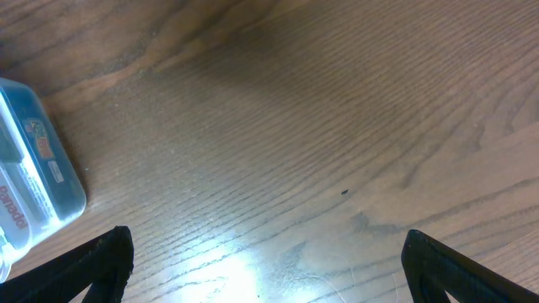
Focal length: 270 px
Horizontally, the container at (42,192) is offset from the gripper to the left.
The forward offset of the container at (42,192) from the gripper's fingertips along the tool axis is 8.2 centimetres.
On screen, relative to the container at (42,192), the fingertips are lower.
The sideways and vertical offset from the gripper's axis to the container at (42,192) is 15.3 centimetres to the left and 3.1 centimetres down.
